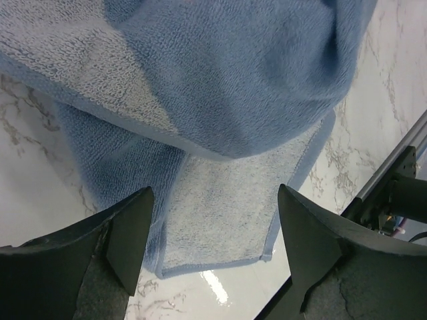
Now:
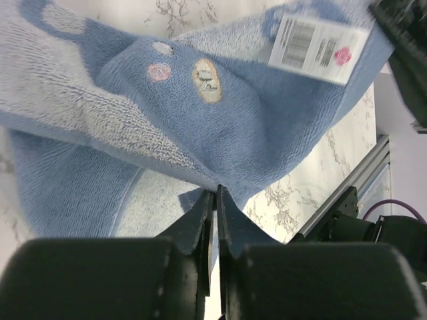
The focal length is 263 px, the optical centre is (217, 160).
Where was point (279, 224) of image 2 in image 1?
[339, 187]
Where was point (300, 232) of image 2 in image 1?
[358, 196]
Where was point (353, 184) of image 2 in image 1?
[411, 143]
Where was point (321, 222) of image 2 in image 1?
[380, 185]
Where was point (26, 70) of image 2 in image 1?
out of view
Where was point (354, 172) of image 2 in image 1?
[412, 130]
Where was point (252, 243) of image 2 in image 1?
on the gripper
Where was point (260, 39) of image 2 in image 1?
out of view
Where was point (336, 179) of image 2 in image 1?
[394, 138]
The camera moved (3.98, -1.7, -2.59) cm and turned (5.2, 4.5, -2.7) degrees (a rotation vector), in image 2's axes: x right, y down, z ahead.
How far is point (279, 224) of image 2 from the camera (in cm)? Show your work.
Match in image 1: (339, 187)
Lens distortion: small
Without the rotation = (339, 187) rotated by (-5.2, -4.5, 2.7) degrees = (314, 215)
Shift in x = 314 − 279 = 35 px
Pixels from centre = 314 − 217 = 97 px
Depth = (focal length × move right − pixels from centre × move ahead) ÷ shift = (263 × 3.98 − 97 × (-2.59)) ÷ 35 = (1046.74 − (-251.23)) ÷ 35 = 1297.97 ÷ 35 = 37.1 cm
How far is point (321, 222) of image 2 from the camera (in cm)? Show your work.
Match in image 1: (380, 185)
Lens distortion: small
Without the rotation = (380, 185) rotated by (-5.2, -4.5, 2.7) degrees = (353, 215)
Shift in x = 353 − 321 = 32 px
Pixels from centre = 353 − 217 = 136 px
Depth = (focal length × move right − pixels from centre × move ahead) ÷ shift = (263 × 3.98 − 136 × (-2.59)) ÷ 32 = (1046.74 − (-352.24)) ÷ 32 = 1398.98 ÷ 32 = 43.7 cm
